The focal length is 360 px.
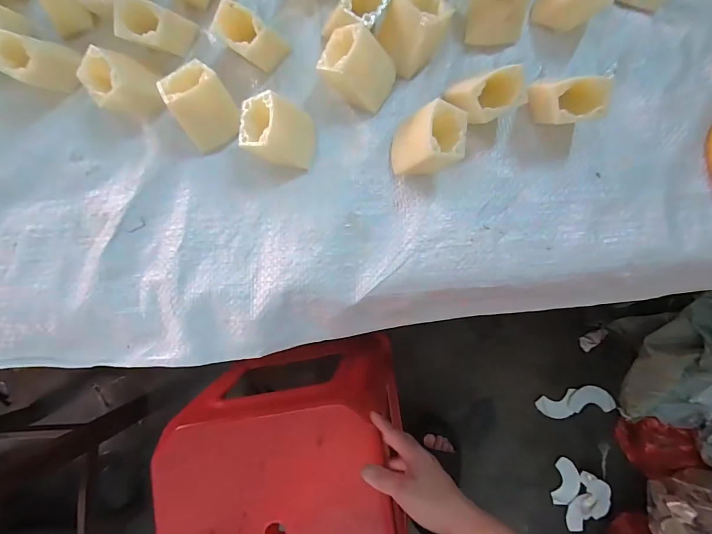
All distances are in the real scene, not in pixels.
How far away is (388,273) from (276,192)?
3.75 inches

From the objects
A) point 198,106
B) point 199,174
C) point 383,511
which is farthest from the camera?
point 383,511

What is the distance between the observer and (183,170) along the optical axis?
251 mm

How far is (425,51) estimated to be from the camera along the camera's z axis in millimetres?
243

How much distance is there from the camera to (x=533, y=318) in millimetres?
912

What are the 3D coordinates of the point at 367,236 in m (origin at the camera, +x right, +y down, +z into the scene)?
(0.008, -0.021, 0.242)

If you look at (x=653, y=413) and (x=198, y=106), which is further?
(x=653, y=413)

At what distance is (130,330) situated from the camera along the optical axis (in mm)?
241

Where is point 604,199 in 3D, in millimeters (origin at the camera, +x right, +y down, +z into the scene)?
(163, -44, 236)

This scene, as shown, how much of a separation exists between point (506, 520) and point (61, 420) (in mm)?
1124

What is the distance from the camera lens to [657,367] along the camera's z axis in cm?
69.0

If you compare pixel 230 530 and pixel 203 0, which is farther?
pixel 230 530

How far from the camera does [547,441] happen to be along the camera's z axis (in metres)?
0.891

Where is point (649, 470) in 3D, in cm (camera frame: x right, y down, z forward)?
(67.4, 46.8, 82.7)

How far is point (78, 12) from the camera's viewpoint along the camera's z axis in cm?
25.7

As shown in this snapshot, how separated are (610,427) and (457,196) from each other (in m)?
0.958

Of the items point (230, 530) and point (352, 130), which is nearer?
point (352, 130)

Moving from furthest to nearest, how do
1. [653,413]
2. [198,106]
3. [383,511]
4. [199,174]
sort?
[653,413] → [383,511] → [199,174] → [198,106]

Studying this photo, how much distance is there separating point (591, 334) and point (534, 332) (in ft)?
0.474

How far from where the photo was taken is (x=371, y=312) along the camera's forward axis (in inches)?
9.94

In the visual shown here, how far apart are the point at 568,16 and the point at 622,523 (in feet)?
3.570

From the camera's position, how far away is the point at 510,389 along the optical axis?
2.967ft

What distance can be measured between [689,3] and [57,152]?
17.93 inches
